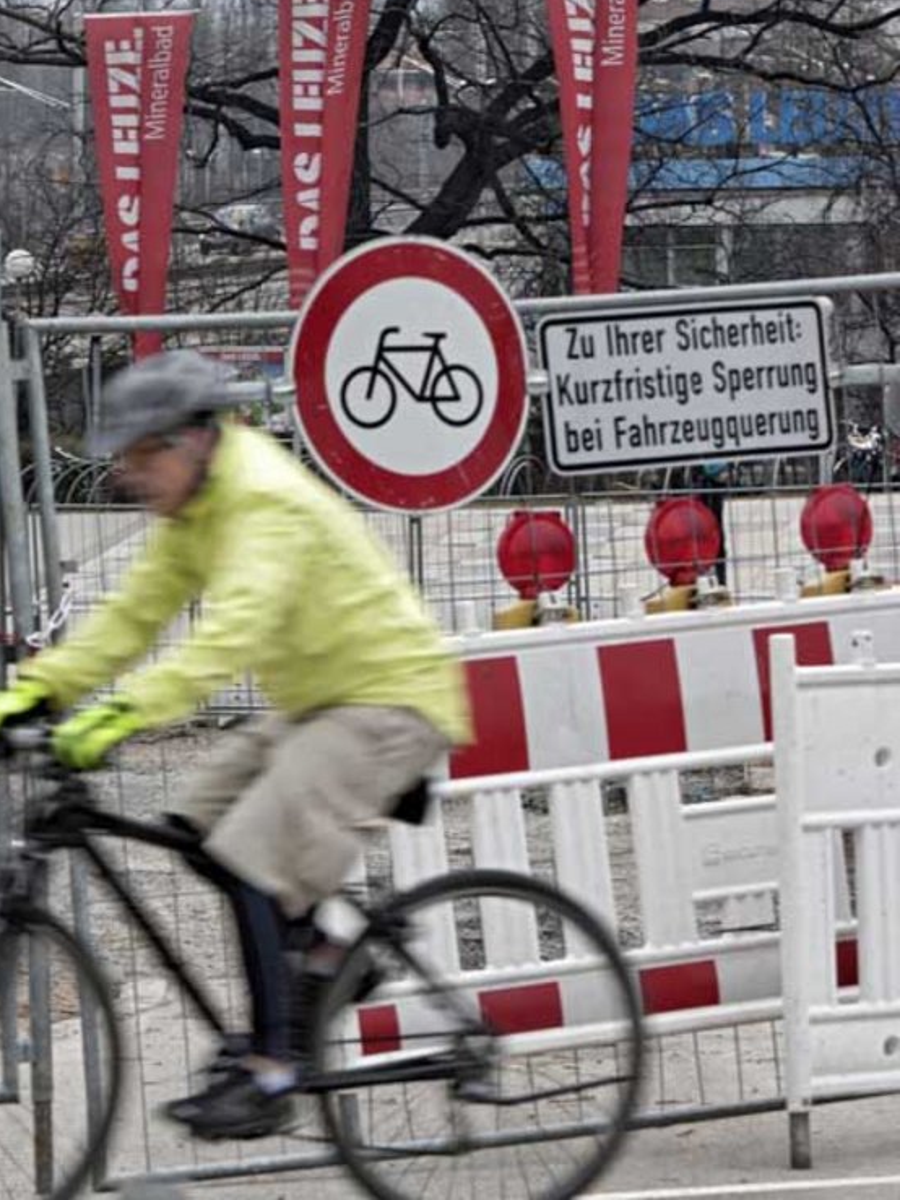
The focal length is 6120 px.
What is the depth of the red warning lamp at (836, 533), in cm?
1603.1
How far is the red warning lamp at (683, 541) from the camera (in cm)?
1601.6
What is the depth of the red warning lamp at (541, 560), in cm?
1566.4
